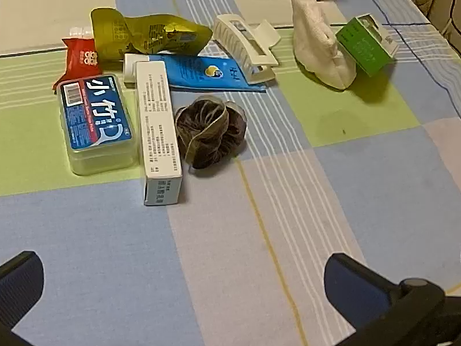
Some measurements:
I'm curious how wide the long white carton @ (161, 160) is. Report lengths in inches. Round it.
1
How far away from the viewer does the white clip sit, in inches? Round it.
17
